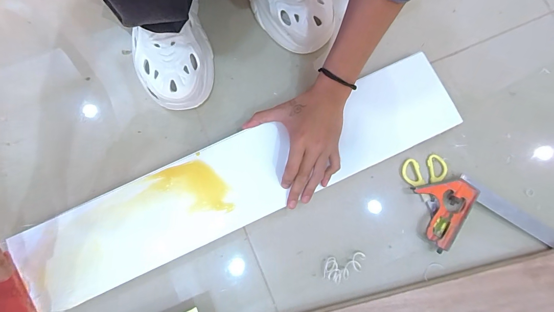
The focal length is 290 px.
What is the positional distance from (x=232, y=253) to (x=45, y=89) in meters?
0.399

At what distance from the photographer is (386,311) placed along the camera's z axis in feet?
1.240

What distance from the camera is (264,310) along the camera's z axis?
403mm

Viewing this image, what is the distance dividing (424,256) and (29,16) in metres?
0.734

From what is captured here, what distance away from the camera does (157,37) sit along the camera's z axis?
0.406 m

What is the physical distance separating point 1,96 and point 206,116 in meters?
0.335

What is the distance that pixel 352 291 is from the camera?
39.3 cm

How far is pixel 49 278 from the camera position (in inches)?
15.59

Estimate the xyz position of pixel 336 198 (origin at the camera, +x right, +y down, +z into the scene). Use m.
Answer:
(0.088, 0.063, 0.427)

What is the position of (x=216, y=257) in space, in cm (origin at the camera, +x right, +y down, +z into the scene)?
(-8.7, 14.6, 41.8)

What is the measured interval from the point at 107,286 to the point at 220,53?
1.237 ft

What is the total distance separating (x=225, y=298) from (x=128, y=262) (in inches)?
5.68

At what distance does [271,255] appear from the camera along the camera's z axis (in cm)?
41.7

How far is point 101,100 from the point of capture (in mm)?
457

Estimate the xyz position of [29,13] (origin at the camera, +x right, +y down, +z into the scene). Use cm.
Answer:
(-41.7, -24.0, 48.6)

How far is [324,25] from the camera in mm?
429

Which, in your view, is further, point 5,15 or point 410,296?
point 5,15

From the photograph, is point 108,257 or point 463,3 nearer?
point 108,257

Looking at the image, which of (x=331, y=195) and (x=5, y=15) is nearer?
(x=331, y=195)

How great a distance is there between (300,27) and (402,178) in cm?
26.9

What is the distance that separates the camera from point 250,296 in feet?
1.338
